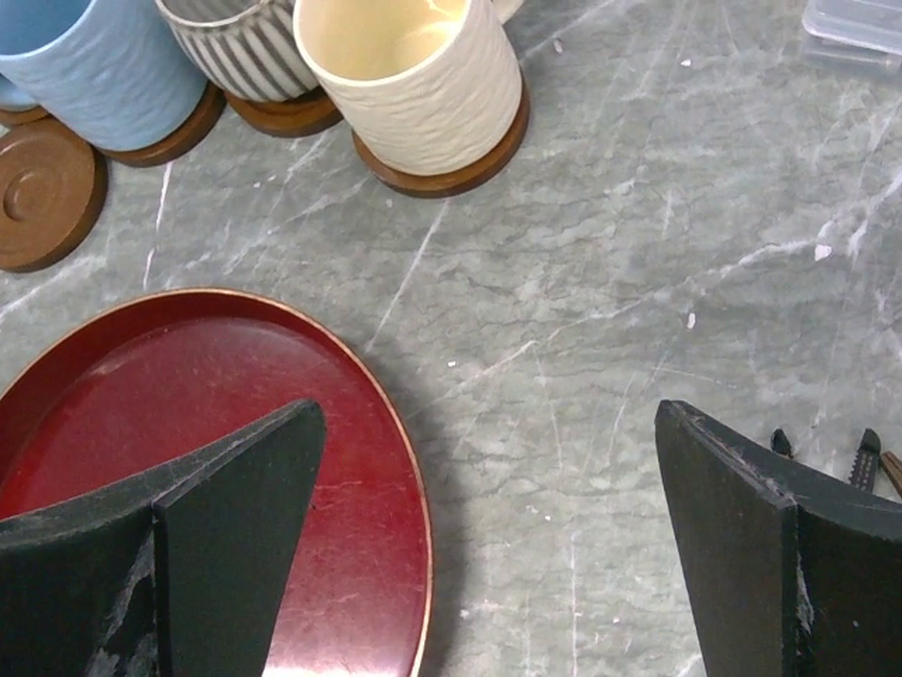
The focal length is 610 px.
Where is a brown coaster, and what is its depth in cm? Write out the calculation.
Location: (141, 158)
Endpoints: (125, 164), (225, 100)
Apparent size = sqrt((225 - 125)^2 + (164 - 100)^2) = 119 px
True size ≈ 7.9 cm
Depth = focal length * true size / apparent size = 610 * 7.9 / 119 = 40.5 cm
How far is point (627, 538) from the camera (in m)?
0.298
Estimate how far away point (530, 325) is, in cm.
33.3
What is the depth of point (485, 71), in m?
0.303
